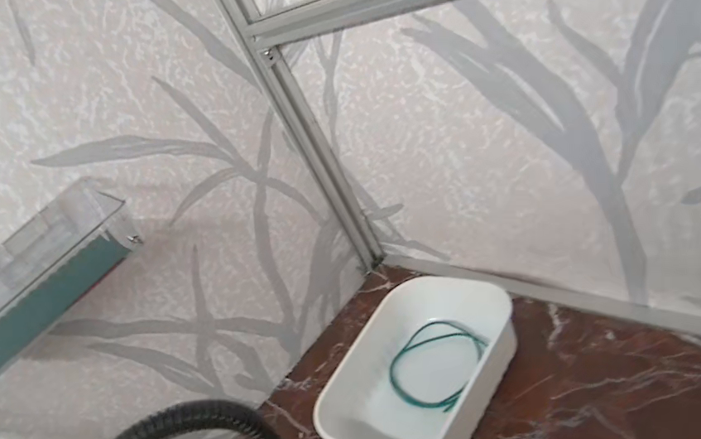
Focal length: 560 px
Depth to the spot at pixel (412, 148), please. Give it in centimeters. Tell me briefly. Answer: About 77.6 centimetres from the camera.
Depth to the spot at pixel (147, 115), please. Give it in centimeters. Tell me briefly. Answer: About 71.1 centimetres from the camera.
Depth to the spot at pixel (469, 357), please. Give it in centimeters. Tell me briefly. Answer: About 70.9 centimetres from the camera.
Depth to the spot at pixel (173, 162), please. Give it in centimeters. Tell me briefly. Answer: About 74.2 centimetres from the camera.
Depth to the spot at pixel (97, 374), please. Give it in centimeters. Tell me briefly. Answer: About 69.0 centimetres from the camera.
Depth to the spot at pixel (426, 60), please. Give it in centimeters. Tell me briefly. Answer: About 66.9 centimetres from the camera.
